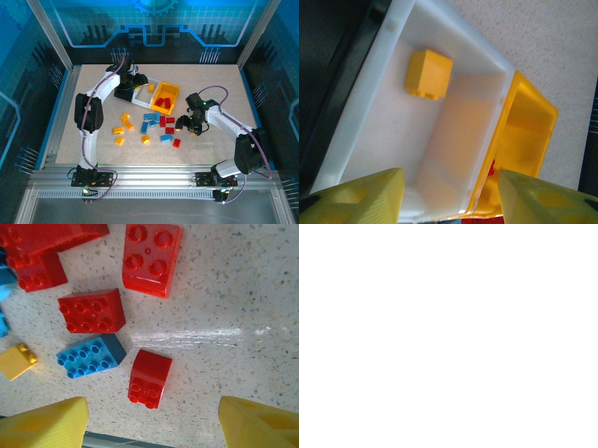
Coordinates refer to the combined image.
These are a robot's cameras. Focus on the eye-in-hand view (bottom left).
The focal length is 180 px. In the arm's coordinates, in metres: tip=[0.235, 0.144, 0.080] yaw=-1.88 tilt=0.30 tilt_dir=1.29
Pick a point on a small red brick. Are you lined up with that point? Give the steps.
Small red brick: at (150, 378)
Where the gripper would land: (177, 341)
Offset right in the image ≈ -0.019 m
Offset up in the image ≈ -0.029 m
Image right, in the arm's axes = (cos(yaw), sin(yaw)) = (cos(-1.88), sin(-1.88)) = (-0.304, -0.953)
Image up, in the arm's axes = (-sin(yaw), cos(yaw)) = (0.953, -0.304)
Move = offset right * image right + offset up * image up = -0.019 * (-0.304, -0.953) + (-0.029) * (0.953, -0.304) = (-0.022, 0.027) m
Target = tip + move = (0.235, 0.144) + (-0.022, 0.027) = (0.213, 0.171) m
Length of the move = sqrt((-0.022)^2 + 0.027^2) = 0.035 m
Lined up (within 0.02 m)? 0.035 >= 0.02, so no
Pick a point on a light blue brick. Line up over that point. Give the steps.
Light blue brick: at (91, 357)
Where the gripper would land: (177, 341)
Offset right in the image ≈ -0.076 m
Offset up in the image ≈ -0.018 m
Image right, in the arm's axes = (cos(yaw), sin(yaw)) = (cos(-1.88), sin(-1.88)) = (-0.304, -0.953)
Image up, in the arm's axes = (-sin(yaw), cos(yaw)) = (0.953, -0.304)
Move = offset right * image right + offset up * image up = -0.076 * (-0.304, -0.953) + (-0.018) * (0.953, -0.304) = (0.006, 0.078) m
Target = tip + move = (0.235, 0.144) + (0.006, 0.078) = (0.241, 0.222) m
Length of the move = sqrt(0.006^2 + 0.078^2) = 0.078 m
Lined up before the move (within 0.02 m)? 0.078 >= 0.02, so no
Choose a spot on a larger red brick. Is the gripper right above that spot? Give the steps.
Larger red brick: at (91, 310)
Where the gripper would land: (177, 341)
Offset right in the image ≈ -0.065 m
Offset up in the image ≈ 0.029 m
Image right, in the arm's axes = (cos(yaw), sin(yaw)) = (cos(-1.88), sin(-1.88)) = (-0.304, -0.953)
Image up, in the arm's axes = (-sin(yaw), cos(yaw)) = (0.953, -0.304)
Move = offset right * image right + offset up * image up = -0.065 * (-0.304, -0.953) + 0.029 * (0.953, -0.304) = (0.047, 0.053) m
Target = tip + move = (0.235, 0.144) + (0.047, 0.053) = (0.282, 0.197) m
Length of the move = sqrt(0.047^2 + 0.053^2) = 0.071 m
Lined up (within 0.02 m)? 0.071 >= 0.02, so no
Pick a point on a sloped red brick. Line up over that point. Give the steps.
Sloped red brick: at (151, 256)
Where the gripper would land: (177, 341)
Offset right in the image ≈ -0.016 m
Offset up in the image ≈ 0.067 m
Image right, in the arm's axes = (cos(yaw), sin(yaw)) = (cos(-1.88), sin(-1.88)) = (-0.304, -0.953)
Image up, in the arm's axes = (-sin(yaw), cos(yaw)) = (0.953, -0.304)
Move = offset right * image right + offset up * image up = -0.016 * (-0.304, -0.953) + 0.067 * (0.953, -0.304) = (0.069, -0.005) m
Target = tip + move = (0.235, 0.144) + (0.069, -0.005) = (0.304, 0.139) m
Length of the move = sqrt(0.069^2 + (-0.005)^2) = 0.069 m
Lined up before the move (within 0.02 m)? 0.069 >= 0.02, so no
